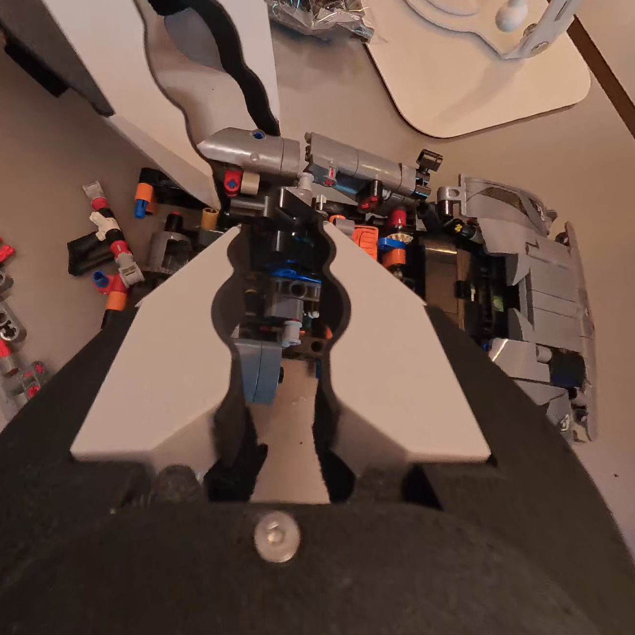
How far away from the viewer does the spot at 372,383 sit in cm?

7.8 cm

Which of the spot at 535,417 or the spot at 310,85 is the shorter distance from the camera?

the spot at 535,417

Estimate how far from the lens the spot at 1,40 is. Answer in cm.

17.9 cm

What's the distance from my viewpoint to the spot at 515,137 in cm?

26.7 cm

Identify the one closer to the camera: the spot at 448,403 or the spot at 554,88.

the spot at 448,403

